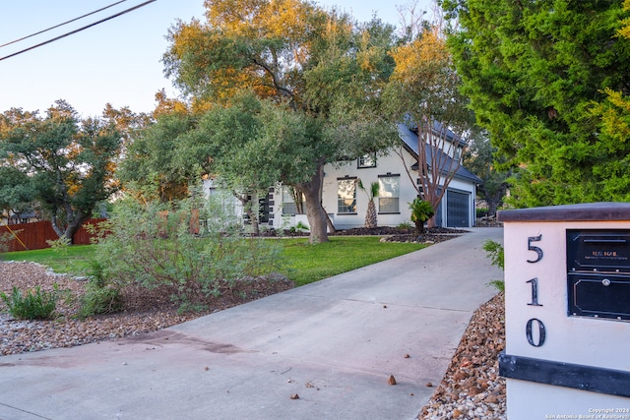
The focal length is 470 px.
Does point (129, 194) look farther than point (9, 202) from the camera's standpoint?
No

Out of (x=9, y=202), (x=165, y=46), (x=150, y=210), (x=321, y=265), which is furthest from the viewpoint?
(x=9, y=202)

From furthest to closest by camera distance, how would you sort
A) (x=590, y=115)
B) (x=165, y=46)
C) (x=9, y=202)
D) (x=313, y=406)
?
(x=9, y=202) → (x=165, y=46) → (x=590, y=115) → (x=313, y=406)

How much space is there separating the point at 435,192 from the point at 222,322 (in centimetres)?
1553

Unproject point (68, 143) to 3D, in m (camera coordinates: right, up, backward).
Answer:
(-12.64, 3.43, -23.83)

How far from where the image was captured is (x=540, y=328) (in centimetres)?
273

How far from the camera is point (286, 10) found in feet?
47.1

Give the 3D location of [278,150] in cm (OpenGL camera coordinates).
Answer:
(-100, 162, -1255)

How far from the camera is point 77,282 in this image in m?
9.95

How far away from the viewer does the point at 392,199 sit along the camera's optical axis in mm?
22234

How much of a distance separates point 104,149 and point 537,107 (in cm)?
2443

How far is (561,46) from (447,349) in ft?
11.0

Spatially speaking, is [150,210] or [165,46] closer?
[150,210]

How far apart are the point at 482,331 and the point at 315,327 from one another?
202 cm

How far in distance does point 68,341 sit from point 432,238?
479 inches

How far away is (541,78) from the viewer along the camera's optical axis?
16.0 feet

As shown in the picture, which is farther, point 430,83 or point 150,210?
point 430,83

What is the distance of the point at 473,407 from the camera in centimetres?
344

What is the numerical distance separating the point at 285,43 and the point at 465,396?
13.0 m

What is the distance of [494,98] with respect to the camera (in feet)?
17.7

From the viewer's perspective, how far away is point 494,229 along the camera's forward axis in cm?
2134

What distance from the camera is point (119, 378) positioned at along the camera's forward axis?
4332 millimetres

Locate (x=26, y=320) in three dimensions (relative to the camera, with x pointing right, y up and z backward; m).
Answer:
(-4.31, -1.64, -6.93)
